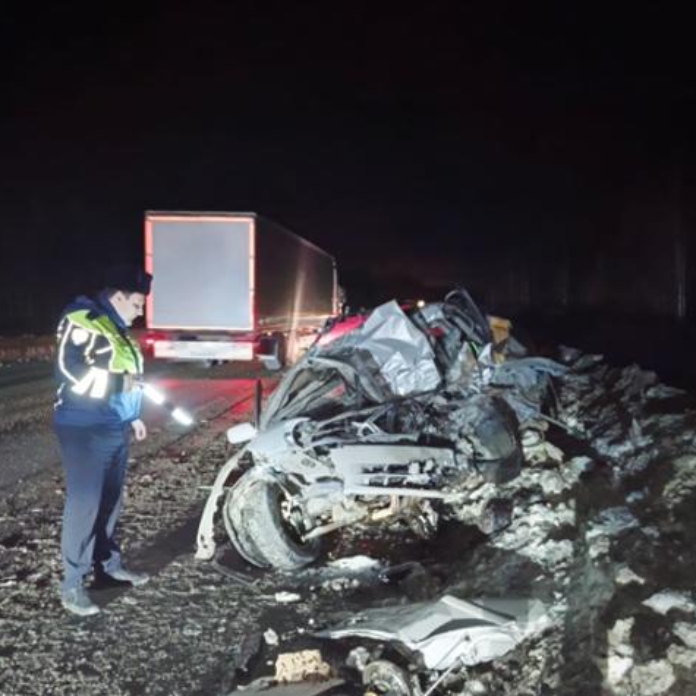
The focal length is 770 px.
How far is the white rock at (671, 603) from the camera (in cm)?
362.3
